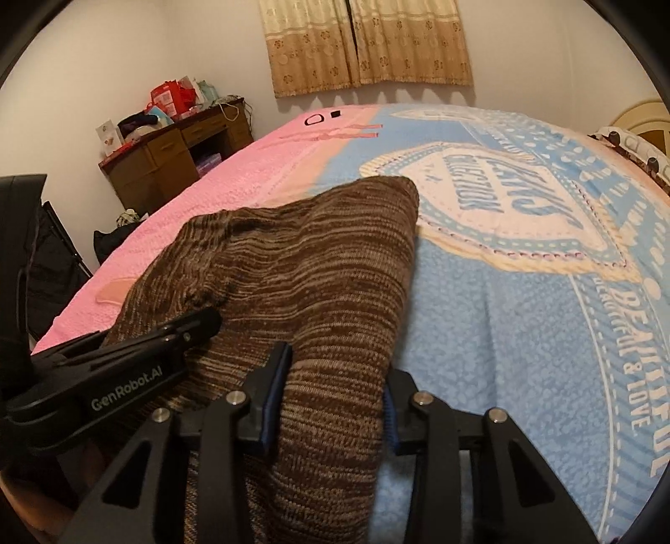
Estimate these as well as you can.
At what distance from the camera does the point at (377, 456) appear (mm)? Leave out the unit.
71
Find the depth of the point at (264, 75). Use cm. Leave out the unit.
143.4
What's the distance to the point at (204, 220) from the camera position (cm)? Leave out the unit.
19.2
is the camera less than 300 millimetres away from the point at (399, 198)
Yes.
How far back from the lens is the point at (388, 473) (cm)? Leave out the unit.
8.2
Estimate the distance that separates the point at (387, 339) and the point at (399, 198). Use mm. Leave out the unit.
100
